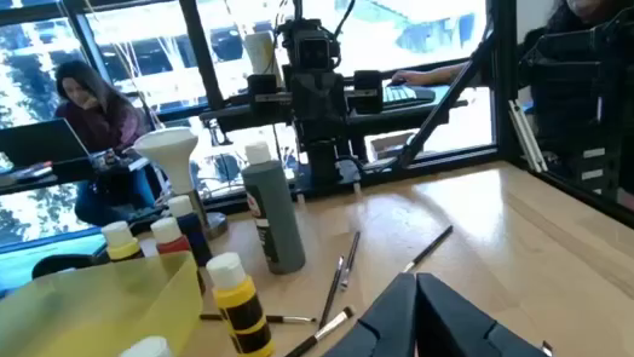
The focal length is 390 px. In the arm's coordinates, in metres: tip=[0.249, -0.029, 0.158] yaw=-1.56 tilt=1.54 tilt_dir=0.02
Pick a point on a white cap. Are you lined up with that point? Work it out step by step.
White cap: at (223, 266)
Going straight down, the gripper lands: below the picture
Error right in the picture ≈ -0.147 m
Error up in the picture ≈ 0.186 m
Picture right, in the arm's axes = (cos(yaw), sin(yaw)) = (cos(-1.56), sin(-1.56)) = (0.011, -1.000)
Picture up, in the arm's axes = (-sin(yaw), cos(yaw)) = (1.000, 0.011)
Move = error right × picture right + error up × picture up = -0.147 × (0.011, -1.000) + 0.186 × (1.000, 0.011) = (0.184, 0.149) m
Target = tip + move = (0.249, -0.029) + (0.184, 0.149) = (0.433, 0.120) m
Distance to move = √(0.184² + 0.149²) = 0.237 m
Lined up (within 0.02 m)? 0.237 ≥ 0.02, so no
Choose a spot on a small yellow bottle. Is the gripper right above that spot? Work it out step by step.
Small yellow bottle: at (236, 300)
Going straight down, the gripper lands: below the picture
Error right in the picture ≈ -0.144 m
Error up in the picture ≈ 0.184 m
Picture right, in the arm's axes = (cos(yaw), sin(yaw)) = (cos(-1.56), sin(-1.56)) = (0.011, -1.000)
Picture up, in the arm's axes = (-sin(yaw), cos(yaw)) = (1.000, 0.011)
Move = error right × picture right + error up × picture up = -0.144 × (0.011, -1.000) + 0.184 × (1.000, 0.011) = (0.182, 0.146) m
Target = tip + move = (0.249, -0.029) + (0.182, 0.146) = (0.431, 0.117) m
Distance to move = √(0.182² + 0.146²) = 0.233 m
Lined up (within 0.02 m)? 0.233 ≥ 0.02, so no
